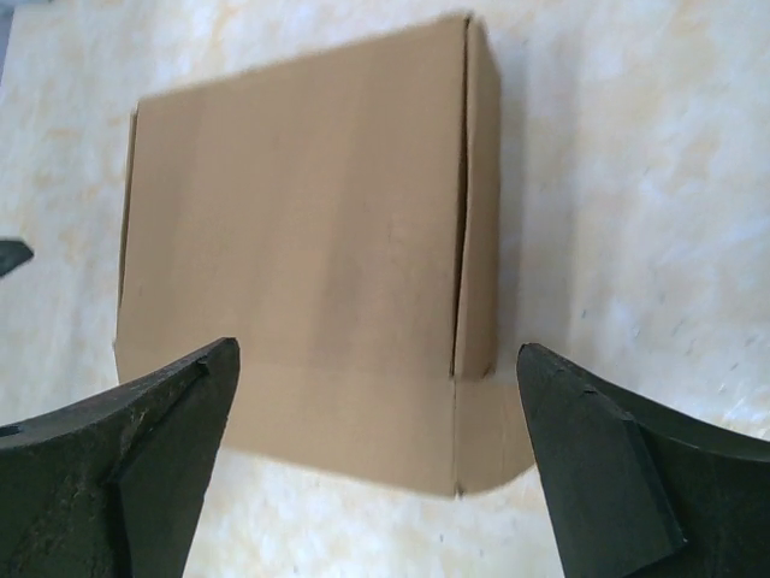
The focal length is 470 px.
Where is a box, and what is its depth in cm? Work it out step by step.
Pixel: (311, 195)
Edge pixels: (294, 60), (329, 469)
Span in the image = √((329 − 294)² + (469 − 60)²) = 410 px
Physical span ≈ 23.6 cm
Distance from the camera = focal length × physical span ÷ span in the image = 470 × 23.6 ÷ 410 = 27.1 cm
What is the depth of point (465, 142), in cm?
23.0
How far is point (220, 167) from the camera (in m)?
0.301
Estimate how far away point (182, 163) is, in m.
0.318
